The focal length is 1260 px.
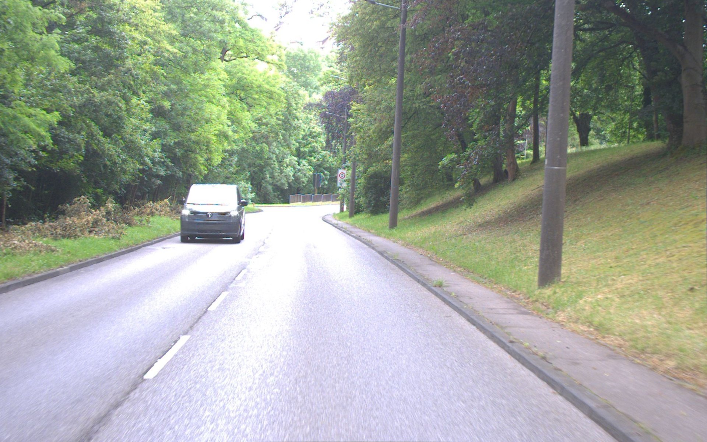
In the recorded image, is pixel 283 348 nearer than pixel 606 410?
No

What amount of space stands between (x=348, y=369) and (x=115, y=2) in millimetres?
28046

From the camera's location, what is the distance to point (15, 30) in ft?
79.0

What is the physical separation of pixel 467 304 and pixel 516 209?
2432cm

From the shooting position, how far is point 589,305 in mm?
15972

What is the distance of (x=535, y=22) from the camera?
3433 centimetres

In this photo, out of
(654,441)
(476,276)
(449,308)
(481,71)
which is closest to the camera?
(654,441)

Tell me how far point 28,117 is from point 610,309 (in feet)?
49.6

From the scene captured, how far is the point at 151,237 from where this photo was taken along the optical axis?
35335 mm

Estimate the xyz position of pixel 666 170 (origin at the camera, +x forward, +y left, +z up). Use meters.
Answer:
(33.84, -8.46, 1.22)

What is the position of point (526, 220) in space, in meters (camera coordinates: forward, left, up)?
(37.01, -5.15, -0.12)

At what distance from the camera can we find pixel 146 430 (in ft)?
26.6

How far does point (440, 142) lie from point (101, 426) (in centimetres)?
5072

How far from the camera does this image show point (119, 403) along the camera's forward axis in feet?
29.9

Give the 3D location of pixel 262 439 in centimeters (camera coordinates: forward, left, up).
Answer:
(788, 55, -138)

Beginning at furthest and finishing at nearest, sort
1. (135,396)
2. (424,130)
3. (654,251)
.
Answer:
(424,130)
(654,251)
(135,396)

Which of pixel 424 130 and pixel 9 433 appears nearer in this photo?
pixel 9 433

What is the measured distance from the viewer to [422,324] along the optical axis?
15314mm

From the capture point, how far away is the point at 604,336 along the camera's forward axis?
13.8 m

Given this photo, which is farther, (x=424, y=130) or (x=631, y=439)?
(x=424, y=130)

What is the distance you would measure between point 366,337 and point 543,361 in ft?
9.91

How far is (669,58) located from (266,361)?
28617 millimetres

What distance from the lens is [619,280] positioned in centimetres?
1785
